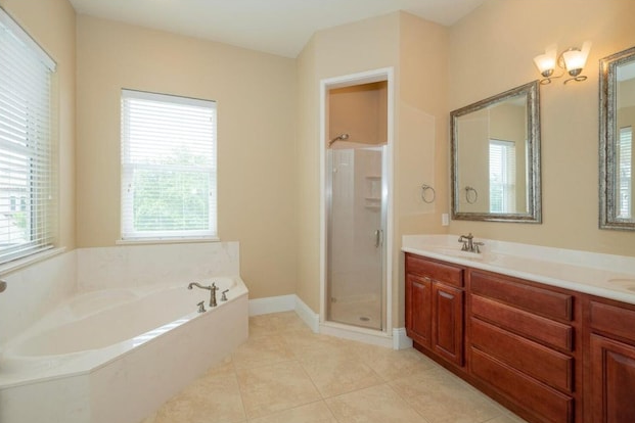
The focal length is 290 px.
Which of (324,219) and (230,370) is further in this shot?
(324,219)

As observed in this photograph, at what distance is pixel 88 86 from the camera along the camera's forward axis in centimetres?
210

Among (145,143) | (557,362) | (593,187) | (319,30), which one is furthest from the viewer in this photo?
(145,143)

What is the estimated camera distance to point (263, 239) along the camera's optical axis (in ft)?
9.76

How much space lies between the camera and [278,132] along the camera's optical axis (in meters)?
2.98

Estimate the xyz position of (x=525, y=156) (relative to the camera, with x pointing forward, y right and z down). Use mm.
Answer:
(1853, 1351, -356)

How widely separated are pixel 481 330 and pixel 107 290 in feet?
8.76

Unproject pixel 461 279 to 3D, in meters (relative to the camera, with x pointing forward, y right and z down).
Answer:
(1.78, 0.90, 0.42)

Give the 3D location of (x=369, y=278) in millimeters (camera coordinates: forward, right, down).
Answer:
(2534, 463, 594)

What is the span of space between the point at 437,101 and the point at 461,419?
2.19 m

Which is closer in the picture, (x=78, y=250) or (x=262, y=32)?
(x=262, y=32)

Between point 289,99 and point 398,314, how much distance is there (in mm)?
2321

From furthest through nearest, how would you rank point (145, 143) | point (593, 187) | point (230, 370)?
point (145, 143), point (230, 370), point (593, 187)

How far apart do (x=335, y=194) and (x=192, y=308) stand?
5.18 ft

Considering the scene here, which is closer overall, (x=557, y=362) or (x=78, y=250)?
(x=557, y=362)

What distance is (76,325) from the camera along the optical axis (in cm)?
180

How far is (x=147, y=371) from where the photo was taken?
157 cm

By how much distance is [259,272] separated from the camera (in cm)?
296

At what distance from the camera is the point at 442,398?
1687mm

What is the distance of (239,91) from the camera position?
9.15 ft

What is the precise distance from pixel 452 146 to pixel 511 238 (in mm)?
846

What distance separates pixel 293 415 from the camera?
156cm

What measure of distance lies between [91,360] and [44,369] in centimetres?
16
